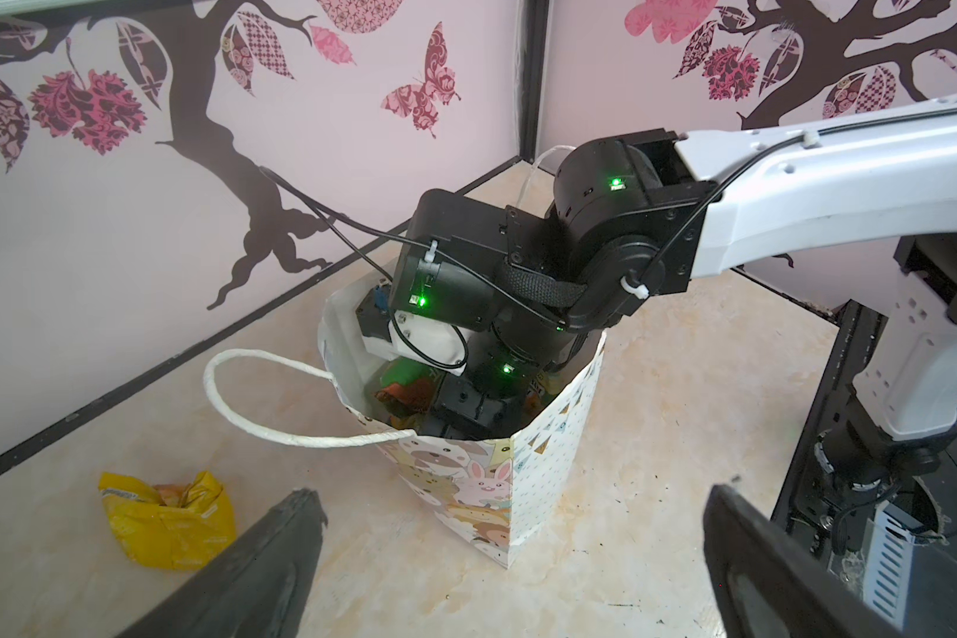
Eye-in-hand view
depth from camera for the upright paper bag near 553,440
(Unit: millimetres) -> 289
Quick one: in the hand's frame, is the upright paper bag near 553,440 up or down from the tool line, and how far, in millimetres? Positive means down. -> 136
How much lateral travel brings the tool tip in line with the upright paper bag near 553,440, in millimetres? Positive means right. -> 37
